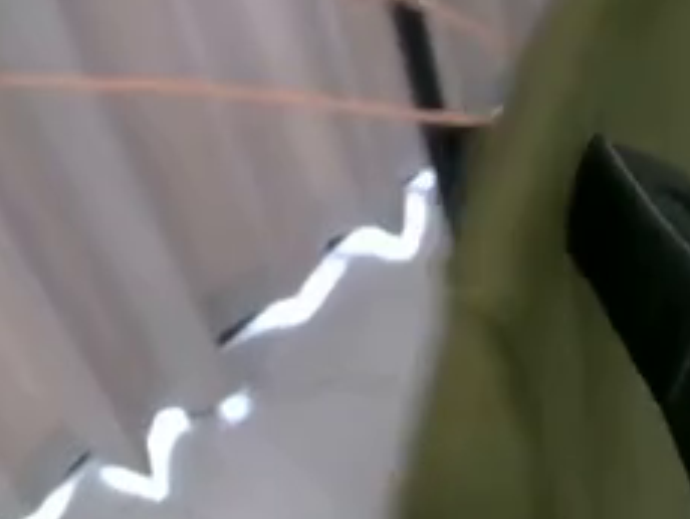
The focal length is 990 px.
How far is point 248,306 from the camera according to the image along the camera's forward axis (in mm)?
1651

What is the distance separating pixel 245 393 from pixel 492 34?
2.628ft

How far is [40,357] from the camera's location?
135.1 cm

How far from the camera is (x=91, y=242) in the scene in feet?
4.396

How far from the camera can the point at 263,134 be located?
60.43 inches

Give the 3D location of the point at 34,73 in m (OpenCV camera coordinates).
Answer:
(-0.388, -0.233, 1.179)

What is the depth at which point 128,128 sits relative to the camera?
1326 mm

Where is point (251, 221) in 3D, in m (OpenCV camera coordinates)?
(-0.153, -0.060, 1.585)

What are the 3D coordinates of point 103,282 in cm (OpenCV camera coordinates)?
(-34.5, 3.4, 138.1)

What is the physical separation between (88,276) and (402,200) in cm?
64.2

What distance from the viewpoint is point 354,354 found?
1.604m

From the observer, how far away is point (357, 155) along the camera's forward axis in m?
1.696

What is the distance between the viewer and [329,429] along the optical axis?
1503 millimetres

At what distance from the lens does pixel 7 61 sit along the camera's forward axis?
1.157 m
